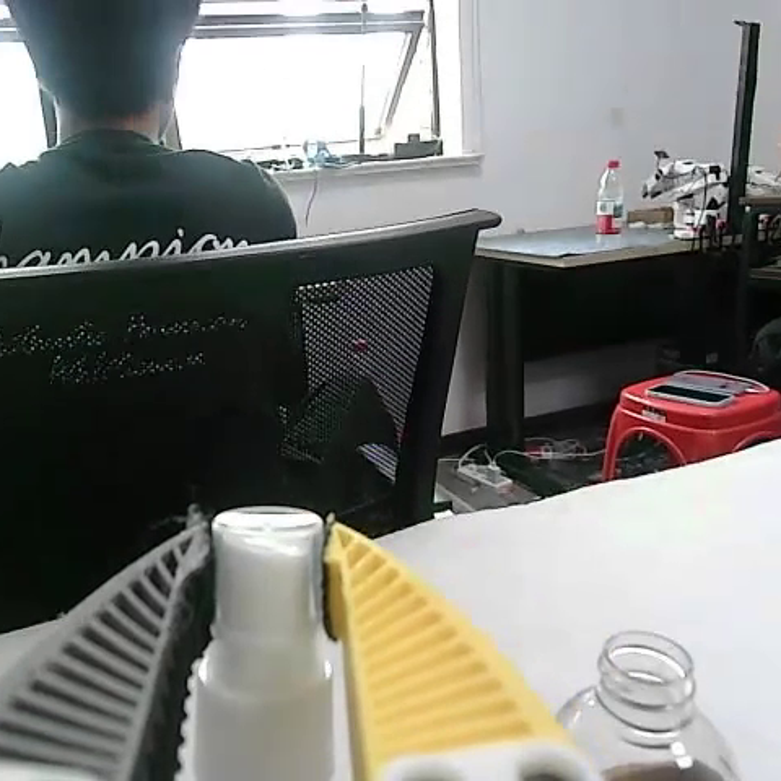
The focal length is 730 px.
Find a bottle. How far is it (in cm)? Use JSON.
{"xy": [609, 199], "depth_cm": 173.3}
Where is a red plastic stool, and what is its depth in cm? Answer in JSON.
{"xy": [697, 431], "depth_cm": 132.6}
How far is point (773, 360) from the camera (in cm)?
148.4
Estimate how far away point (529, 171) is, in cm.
203.3
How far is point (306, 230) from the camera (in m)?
1.909
